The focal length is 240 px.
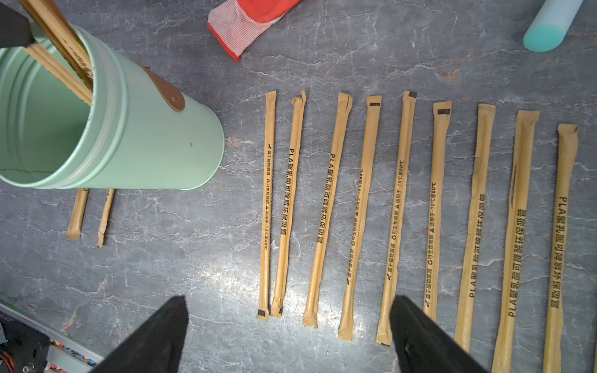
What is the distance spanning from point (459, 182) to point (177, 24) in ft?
1.239

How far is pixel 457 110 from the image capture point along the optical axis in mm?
240

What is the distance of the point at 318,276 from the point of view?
257 millimetres

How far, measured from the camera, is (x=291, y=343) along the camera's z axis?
0.264 meters

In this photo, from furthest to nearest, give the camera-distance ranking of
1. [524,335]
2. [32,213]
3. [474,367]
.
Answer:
[32,213]
[524,335]
[474,367]

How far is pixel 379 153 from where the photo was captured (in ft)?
0.828

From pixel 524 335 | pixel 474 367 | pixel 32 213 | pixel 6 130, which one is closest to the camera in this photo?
pixel 474 367

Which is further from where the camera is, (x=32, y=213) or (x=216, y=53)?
(x=32, y=213)

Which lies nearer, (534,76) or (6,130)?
(6,130)

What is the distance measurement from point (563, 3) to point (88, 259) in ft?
1.881

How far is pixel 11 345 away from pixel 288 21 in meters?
0.562

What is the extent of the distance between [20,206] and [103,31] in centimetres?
28.0

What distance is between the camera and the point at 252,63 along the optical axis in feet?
0.920

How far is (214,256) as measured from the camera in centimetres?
28.3

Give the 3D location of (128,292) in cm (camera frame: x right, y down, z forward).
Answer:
(-22.2, 12.8, 30.4)

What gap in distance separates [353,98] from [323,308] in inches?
8.35

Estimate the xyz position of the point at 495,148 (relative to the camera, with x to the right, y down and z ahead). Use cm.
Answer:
(18.4, -3.4, 23.4)

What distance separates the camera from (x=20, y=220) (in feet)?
1.126

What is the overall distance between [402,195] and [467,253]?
7.5 centimetres

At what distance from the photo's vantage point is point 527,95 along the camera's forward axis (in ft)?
0.753

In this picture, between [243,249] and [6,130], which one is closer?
[6,130]

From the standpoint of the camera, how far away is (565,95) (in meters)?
0.224

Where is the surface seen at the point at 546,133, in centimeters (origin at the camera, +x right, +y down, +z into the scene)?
(22.4, -4.5, 22.6)
